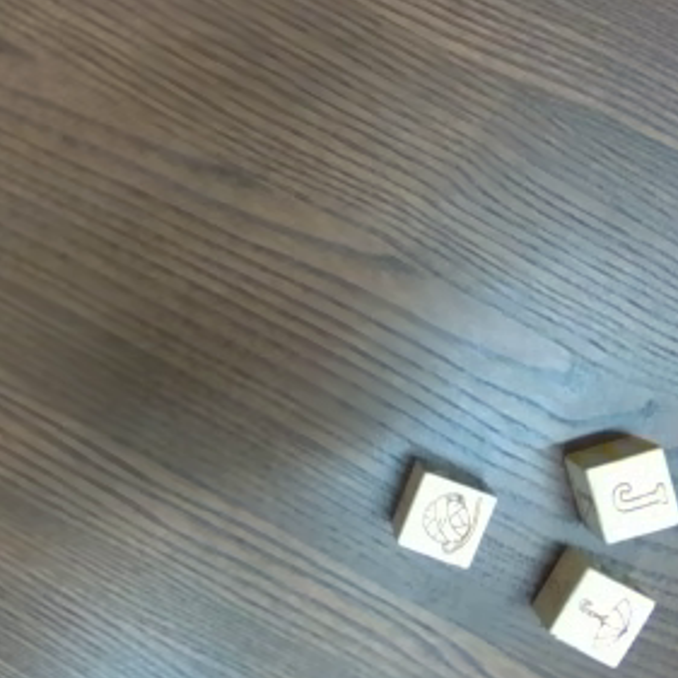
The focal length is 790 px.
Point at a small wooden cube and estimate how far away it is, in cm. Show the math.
Position in the image: (592, 609)
Endpoints: (570, 643), (610, 578)
Apparent size = √((610 − 570)² + (643 − 578)²) = 76 px
True size ≈ 3.0 cm
Distance = focal length × true size ÷ apparent size = 790 × 3.0 ÷ 76 = 31.2 cm
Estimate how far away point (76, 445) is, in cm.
32.9
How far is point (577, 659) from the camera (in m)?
0.330
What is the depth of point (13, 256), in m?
0.321
